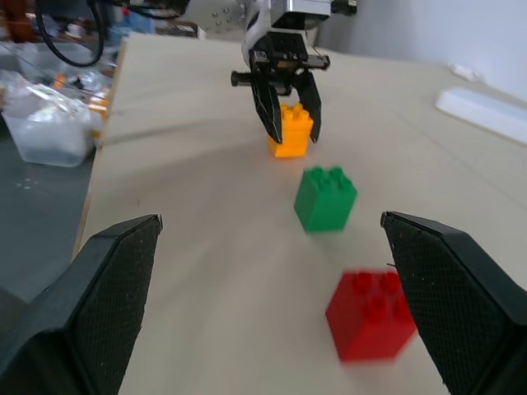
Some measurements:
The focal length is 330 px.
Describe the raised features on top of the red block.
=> The top of the red block has rounded studs, like those on a toy building brick.
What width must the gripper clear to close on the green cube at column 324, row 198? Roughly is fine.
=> 47 mm.
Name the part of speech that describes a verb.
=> An adverb
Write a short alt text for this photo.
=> A wrist-camera view of colourful toy blocks on a pale table, with a second robot gripper in the background.
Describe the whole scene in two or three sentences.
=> Three toy building blocks, one red, one green and one orange-yellow, sit on a pale tabletop. Another robot's dark gripper is around the orange-yellow block, while the black fingers of the camera's own gripper frame the view. A clear plastic container with assorted items is off to the left.
